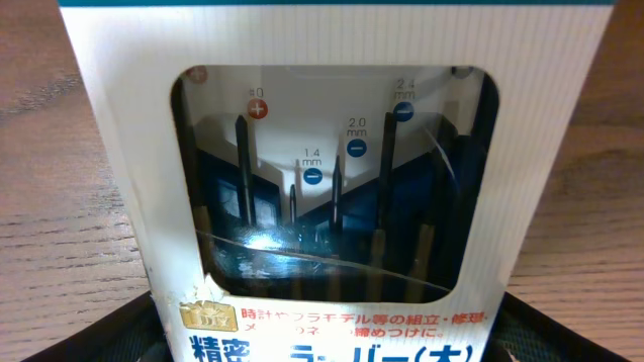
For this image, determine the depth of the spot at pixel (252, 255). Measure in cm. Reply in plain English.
Estimated at 6.9 centimeters.

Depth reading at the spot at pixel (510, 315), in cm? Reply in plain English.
The depth is 6.9 centimeters.

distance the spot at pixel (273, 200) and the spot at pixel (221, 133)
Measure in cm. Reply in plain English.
About 1.8 centimeters apart.

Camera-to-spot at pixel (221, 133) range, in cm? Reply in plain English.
The spot at pixel (221, 133) sits about 6.7 centimeters away.

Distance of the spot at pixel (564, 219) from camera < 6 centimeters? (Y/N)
N

